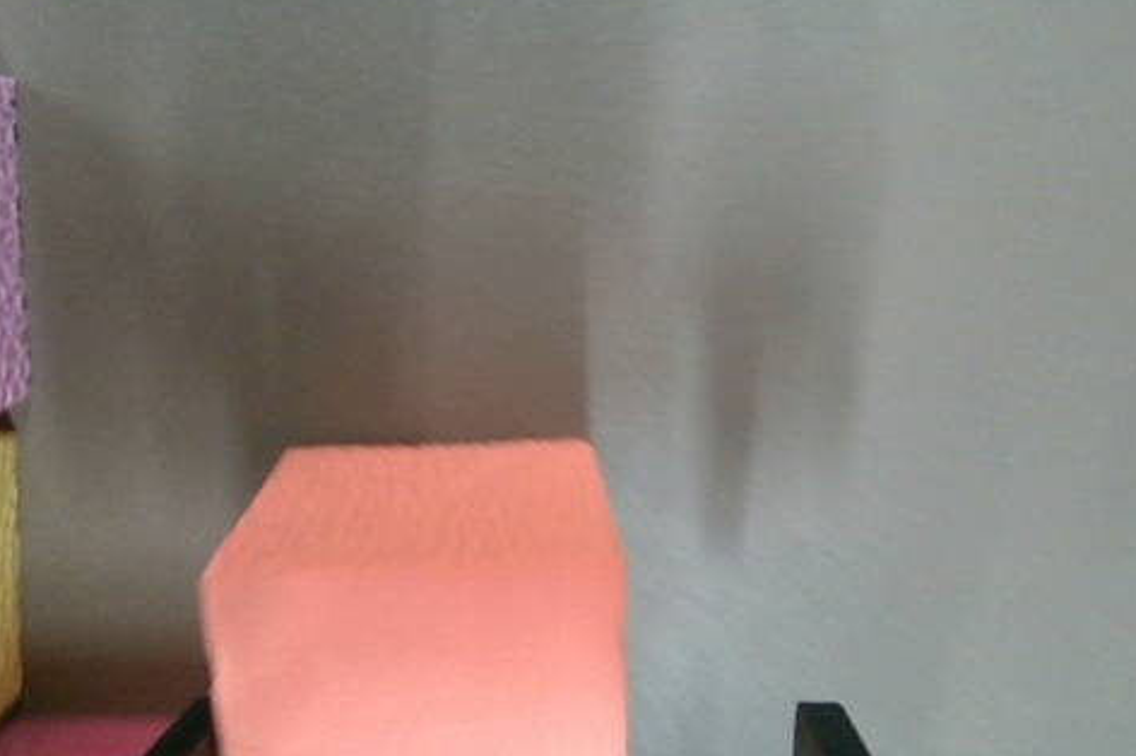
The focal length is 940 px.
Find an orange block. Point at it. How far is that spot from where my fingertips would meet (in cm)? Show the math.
Where the fingertips would meet: at (519, 755), depth ≈ 16.4 cm
Orange block: at (412, 607), depth ≈ 12.5 cm
Forward = object depth - fingertip depth = 12.5 - 16.4 = -3.9 cm
Right of the fingertips ≈ -1.2 cm
Down from the fingertips ≈ -3.5 cm
Straight-line distance = √(forward² + right² + down²) = √((-3.9)² + (-1.2)² + (-3.5)²) = 5.4 cm
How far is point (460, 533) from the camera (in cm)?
13.7
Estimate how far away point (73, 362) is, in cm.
18.1
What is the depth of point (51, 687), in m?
0.199
